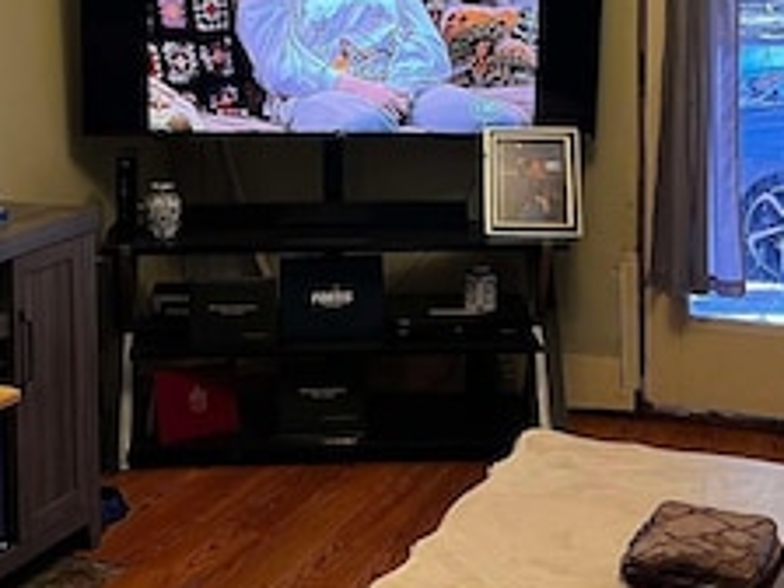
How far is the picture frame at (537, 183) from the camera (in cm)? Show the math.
Edge pixels: (531, 126), (531, 240)
True size ≈ 29.8 cm
Size in pixels = 240 - 126 = 114 px
Focal length ≈ 1580 px
Depth = focal length · true size / size in pixels = 1580 · 29.8 / 114 = 413.0 cm
